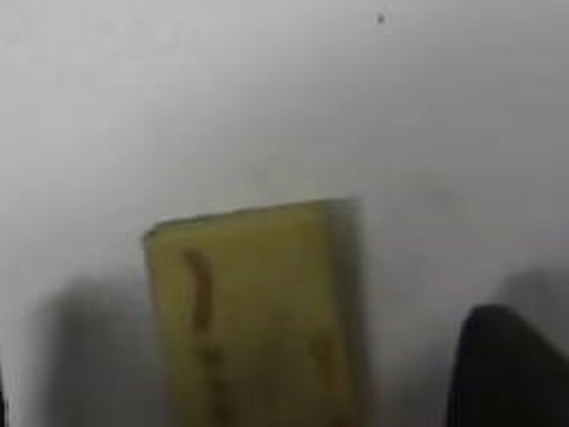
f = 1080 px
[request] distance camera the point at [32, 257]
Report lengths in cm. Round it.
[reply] 13 centimetres
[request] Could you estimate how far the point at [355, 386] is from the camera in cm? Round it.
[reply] 13 centimetres
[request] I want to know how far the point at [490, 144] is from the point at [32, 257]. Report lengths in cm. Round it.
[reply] 5 centimetres
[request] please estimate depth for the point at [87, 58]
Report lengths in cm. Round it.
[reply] 12 centimetres
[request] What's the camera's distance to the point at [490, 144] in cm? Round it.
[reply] 12 centimetres
